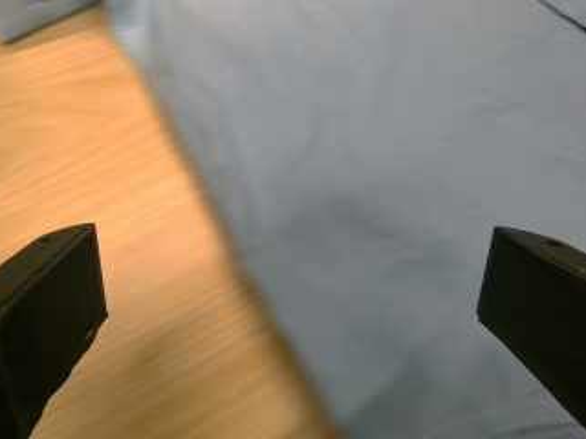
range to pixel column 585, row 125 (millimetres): 177
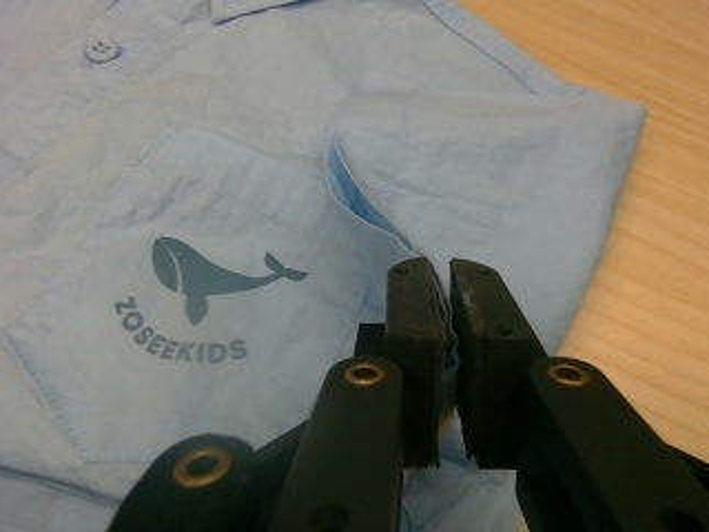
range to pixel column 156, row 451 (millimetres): 103
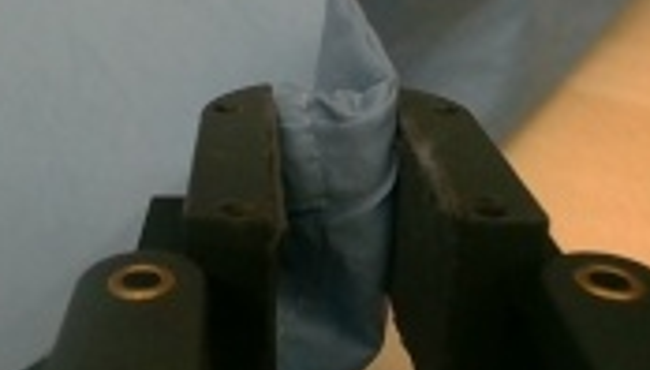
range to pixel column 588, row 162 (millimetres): 168
